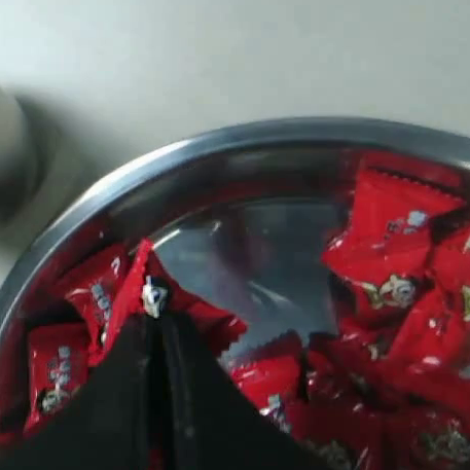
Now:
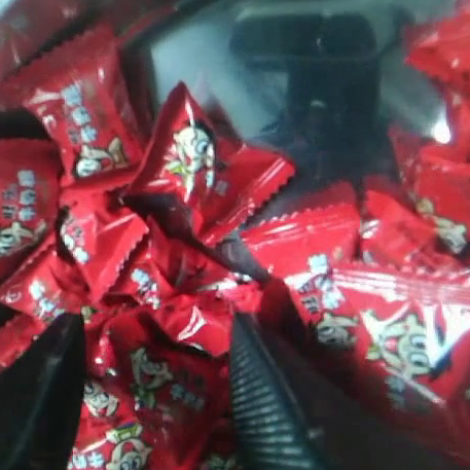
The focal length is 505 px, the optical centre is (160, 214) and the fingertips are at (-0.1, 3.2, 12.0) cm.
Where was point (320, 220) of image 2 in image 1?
[272, 368]
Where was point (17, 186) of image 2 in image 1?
[58, 358]
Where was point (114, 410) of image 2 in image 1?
out of view
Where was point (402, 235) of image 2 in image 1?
[331, 383]
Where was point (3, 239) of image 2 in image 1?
[49, 399]
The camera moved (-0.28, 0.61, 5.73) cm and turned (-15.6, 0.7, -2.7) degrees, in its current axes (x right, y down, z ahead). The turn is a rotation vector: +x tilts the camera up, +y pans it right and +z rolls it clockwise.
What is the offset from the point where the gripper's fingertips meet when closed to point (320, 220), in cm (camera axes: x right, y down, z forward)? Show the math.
Same point in image 1: (272, 368)
Lens distortion: small
With the camera's turn undone = (272, 368) rotated by (15.6, -0.7, 2.7) degrees = (257, 230)
Shift in x = 257 - 320 = -63 px
Pixels from centre = 257 - 160 = 97 px
Depth = (focal length * move right - pixels from centre * move ahead) / shift = (505 * (-0.28) - 97 * 5.73) / (-63) = (-141.4 - 555.81) / (-63) = -697.21 / (-63) = 11.1 cm
Right of the camera = (x - centre x) * depth / focal length = (320 - 160) * 11.1 / 505 = 3.5 cm
Down from the camera = (y - centre y) * depth / focal length = (220 - 214) * 11.1 / 505 = 0.1 cm
From the fingertips = (right, down, depth) - fingertips = (3.5, 0.1, 11.1) - (-0.1, 3.2, 12.0) = (3.6, -3.1, -0.9) cm
Is that point where the fingertips would close? no
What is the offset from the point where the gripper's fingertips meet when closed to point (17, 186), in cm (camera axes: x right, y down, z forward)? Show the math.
Same point in image 1: (58, 358)
Lens distortion: small
With the camera's turn undone = (58, 358) rotated by (15.6, -0.7, 2.7) degrees = (52, 212)
Shift in x = 52 - 17 = 35 px
Pixels from centre = 52 - 160 = -108 px
Depth = (focal length * move right - pixels from centre * move ahead) / shift = (505 * (-0.28) - (-108) * 5.73) / 35 = (-141.4 - (-618.84)) / 35 = 477.44 / 35 = 13.6 cm
Right of the camera = (x - centre x) * depth / focal length = (17 - 160) * 13.6 / 505 = -3.9 cm
Down from the camera = (y - centre y) * depth / focal length = (186 - 214) * 13.6 / 505 = -0.8 cm
From the fingertips = (right, down, depth) - fingertips = (-3.9, -0.8, 13.6) - (-0.1, 3.2, 12.0) = (-3.8, -4.0, 1.6) cm
Is that point where the fingertips would close? no
